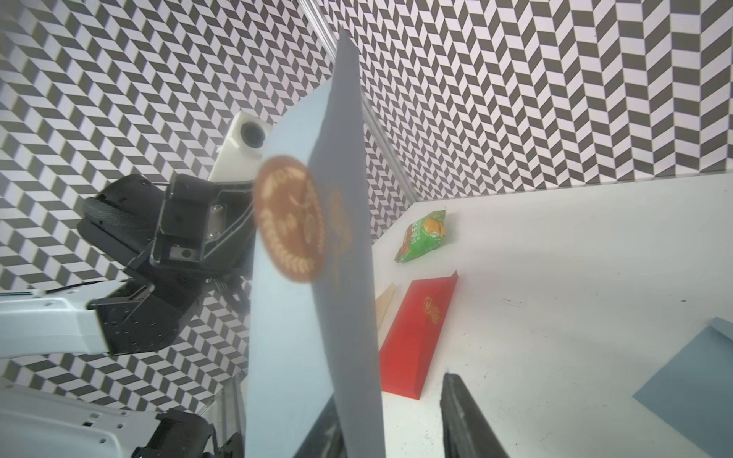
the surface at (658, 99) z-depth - 35 cm
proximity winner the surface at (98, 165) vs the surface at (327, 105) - the surface at (327, 105)
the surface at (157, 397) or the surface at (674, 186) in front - the surface at (674, 186)
